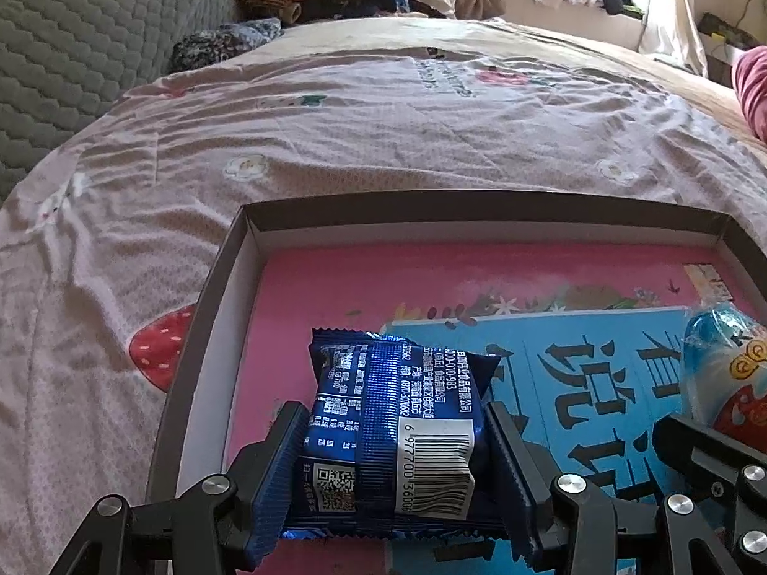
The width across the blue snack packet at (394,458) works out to 51 mm.
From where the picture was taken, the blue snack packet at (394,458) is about 98 mm away.
